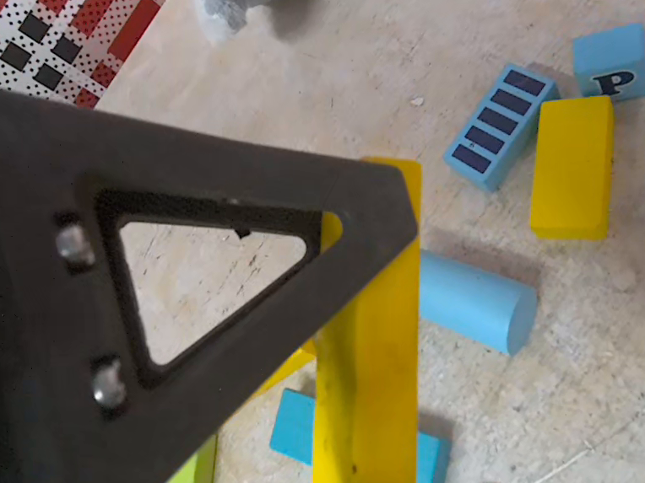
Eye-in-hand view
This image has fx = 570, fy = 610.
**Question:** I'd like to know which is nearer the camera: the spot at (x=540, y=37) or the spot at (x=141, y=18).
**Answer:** spot at (x=540, y=37)

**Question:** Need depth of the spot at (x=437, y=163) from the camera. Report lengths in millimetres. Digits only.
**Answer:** 310

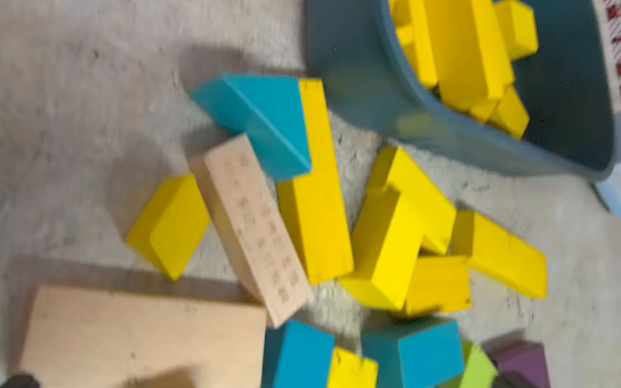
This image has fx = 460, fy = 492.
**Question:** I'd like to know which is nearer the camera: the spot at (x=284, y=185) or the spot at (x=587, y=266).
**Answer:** spot at (x=284, y=185)

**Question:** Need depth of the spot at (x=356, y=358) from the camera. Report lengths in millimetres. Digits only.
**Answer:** 228

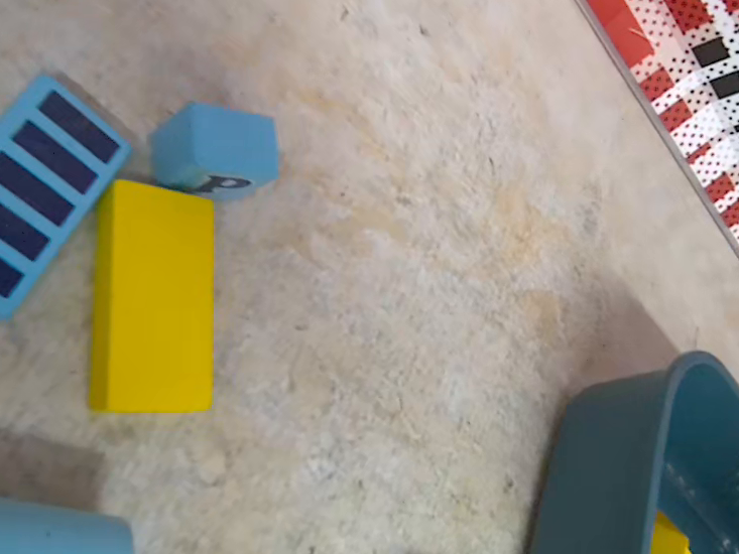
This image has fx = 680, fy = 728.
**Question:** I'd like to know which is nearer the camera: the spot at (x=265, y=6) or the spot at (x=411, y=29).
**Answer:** spot at (x=265, y=6)

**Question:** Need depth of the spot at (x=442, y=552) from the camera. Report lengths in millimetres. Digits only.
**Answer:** 270

